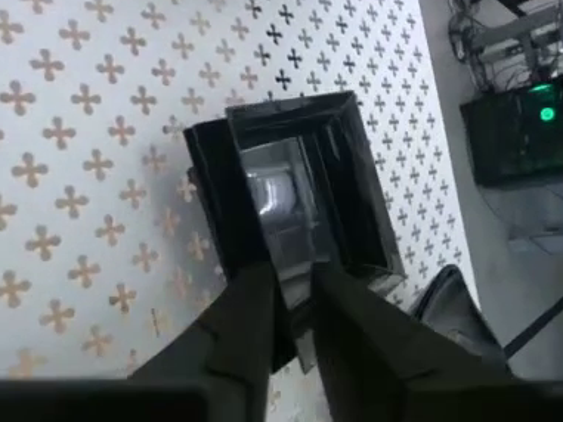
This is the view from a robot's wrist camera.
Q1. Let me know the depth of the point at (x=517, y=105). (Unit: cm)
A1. 240.7 cm from the camera.

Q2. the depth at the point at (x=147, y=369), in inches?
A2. It's roughly 2.4 in from the lens.

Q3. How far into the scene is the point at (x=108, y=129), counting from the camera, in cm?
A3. About 11.4 cm.

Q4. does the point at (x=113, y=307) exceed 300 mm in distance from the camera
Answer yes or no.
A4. no

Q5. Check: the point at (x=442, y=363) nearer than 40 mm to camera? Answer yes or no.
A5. no

